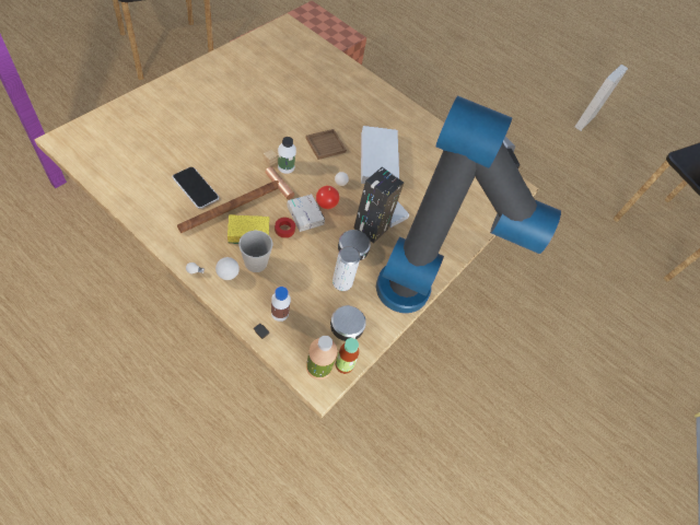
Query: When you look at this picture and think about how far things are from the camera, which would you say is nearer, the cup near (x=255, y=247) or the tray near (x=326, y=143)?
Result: cup
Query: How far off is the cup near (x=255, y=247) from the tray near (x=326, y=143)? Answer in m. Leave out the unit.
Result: 0.45
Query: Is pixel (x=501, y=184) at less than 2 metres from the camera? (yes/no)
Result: Yes
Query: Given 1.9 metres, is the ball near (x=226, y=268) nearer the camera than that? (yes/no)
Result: Yes
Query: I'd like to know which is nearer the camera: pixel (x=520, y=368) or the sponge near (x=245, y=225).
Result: sponge near (x=245, y=225)
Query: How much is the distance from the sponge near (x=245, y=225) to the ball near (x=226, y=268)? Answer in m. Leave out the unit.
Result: 0.15
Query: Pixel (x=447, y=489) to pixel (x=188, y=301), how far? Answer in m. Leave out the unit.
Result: 1.22
